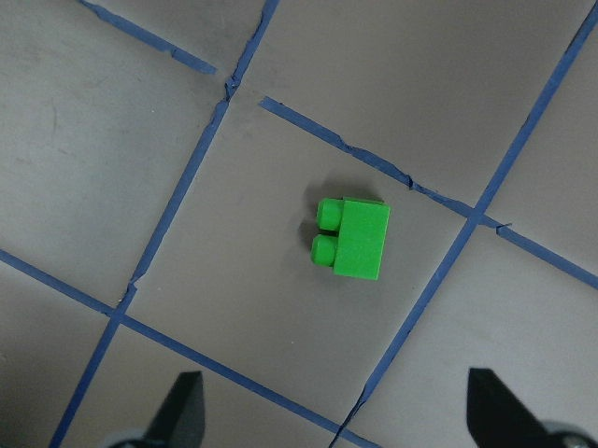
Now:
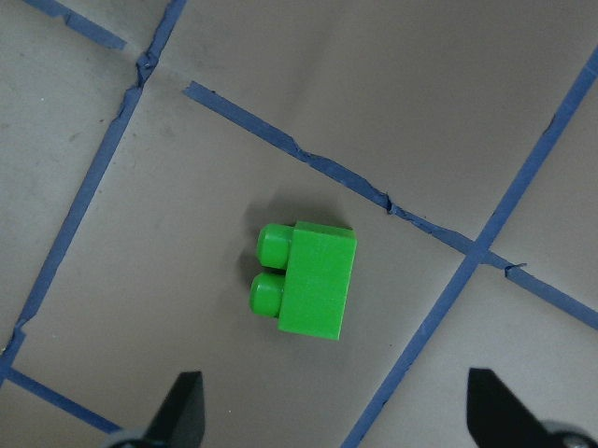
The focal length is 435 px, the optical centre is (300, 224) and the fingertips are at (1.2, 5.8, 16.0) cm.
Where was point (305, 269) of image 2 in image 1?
[353, 229]
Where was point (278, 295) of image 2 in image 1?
[334, 249]
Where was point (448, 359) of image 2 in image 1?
[456, 297]
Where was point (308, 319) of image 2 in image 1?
[355, 266]
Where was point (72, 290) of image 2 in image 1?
[174, 253]
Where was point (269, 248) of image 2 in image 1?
[326, 215]
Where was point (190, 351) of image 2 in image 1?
[264, 296]
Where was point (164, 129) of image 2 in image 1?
[245, 131]
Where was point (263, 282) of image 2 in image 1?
[321, 240]
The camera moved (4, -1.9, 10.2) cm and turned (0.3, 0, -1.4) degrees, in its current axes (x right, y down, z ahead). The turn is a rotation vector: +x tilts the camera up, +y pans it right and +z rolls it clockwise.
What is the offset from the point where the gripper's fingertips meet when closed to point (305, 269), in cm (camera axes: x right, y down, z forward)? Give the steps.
Same point in image 1: (353, 229)
Lens distortion: small
Without the rotation = (353, 229) rotated by (-0.3, 0, 1.4) degrees = (353, 233)
Parallax in x = 353 - 305 = 48 px
Pixels from centre = 353 - 300 = 53 px
Depth = (focal length * move right - pixels from centre * move ahead) / parallax = (435 * 4 - 53 * 10.2) / 48 = (1740 - 540.6) / 48 = 1199.4 / 48 = 25.0 cm
Right of the camera = (x - centre x) * depth / focal length = (305 - 300) * 25.0 / 435 = 0.3 cm
Down from the camera = (y - centre y) * depth / focal length = (269 - 224) * 25.0 / 435 = 2.6 cm
Offset = (right, down, depth) - fingertips = (0.3, 2.6, 25.0) - (1.2, 5.8, 16.0) = (-0.9, -3.2, 9.0) cm
Between the fingers? no
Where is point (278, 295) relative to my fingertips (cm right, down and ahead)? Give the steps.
Same point in image 1: (334, 249)
Lens distortion: small
Without the rotation = (334, 249) rotated by (-0.3, 0, 1.4) degrees = (333, 252)
Parallax in x = 333 - 278 = 55 px
Pixels from centre = 333 - 300 = 33 px
Depth = (focal length * move right - pixels from centre * move ahead) / parallax = (435 * 4 - 33 * 10.2) / 55 = (1740 - 336.6) / 55 = 1403.4 / 55 = 25.5 cm
Right of the camera = (x - centre x) * depth / focal length = (278 - 300) * 25.5 / 435 = -1.3 cm
Down from the camera = (y - centre y) * depth / focal length = (295 - 224) * 25.5 / 435 = 4.2 cm
Offset = (right, down, depth) - fingertips = (-1.3, 4.2, 25.5) - (1.2, 5.8, 16.0) = (-2.5, -1.6, 9.5) cm
Between the fingers? no
